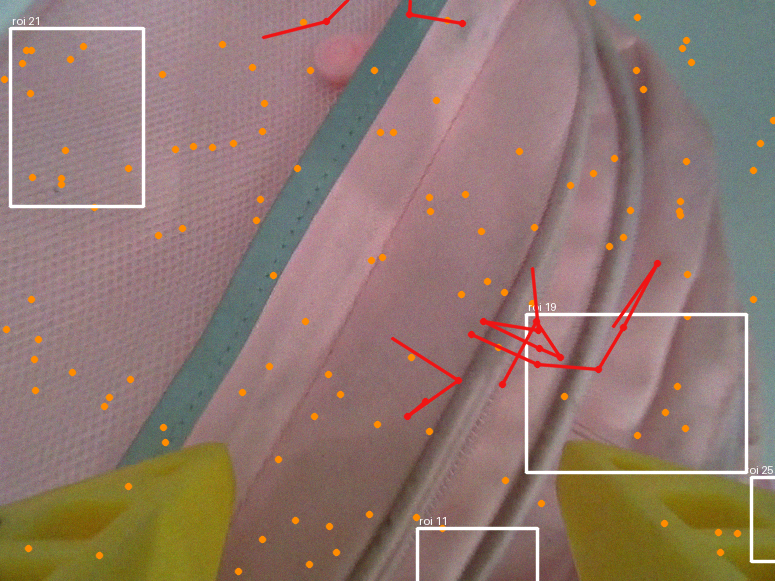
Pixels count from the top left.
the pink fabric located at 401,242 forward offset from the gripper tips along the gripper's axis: 1.7 inches.
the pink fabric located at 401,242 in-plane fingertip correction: Right 0.0 inches / up 1.2 inches.
